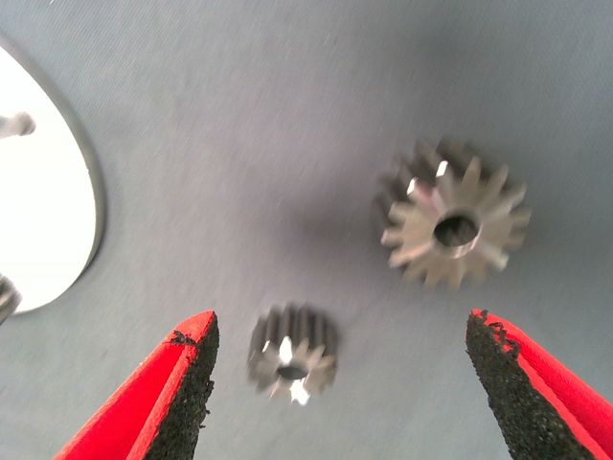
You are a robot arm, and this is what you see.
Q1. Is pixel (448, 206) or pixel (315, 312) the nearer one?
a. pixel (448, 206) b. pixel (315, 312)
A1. a.

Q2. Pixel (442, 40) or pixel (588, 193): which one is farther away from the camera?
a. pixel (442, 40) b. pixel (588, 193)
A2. b.

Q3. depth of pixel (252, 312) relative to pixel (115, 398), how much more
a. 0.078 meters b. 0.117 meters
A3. b.

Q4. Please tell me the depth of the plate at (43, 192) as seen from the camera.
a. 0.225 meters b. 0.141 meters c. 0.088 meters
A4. b.

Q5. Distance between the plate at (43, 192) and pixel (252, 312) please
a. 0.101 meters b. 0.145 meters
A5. a.

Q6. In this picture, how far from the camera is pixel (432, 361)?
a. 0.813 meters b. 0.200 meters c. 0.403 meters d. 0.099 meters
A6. b.

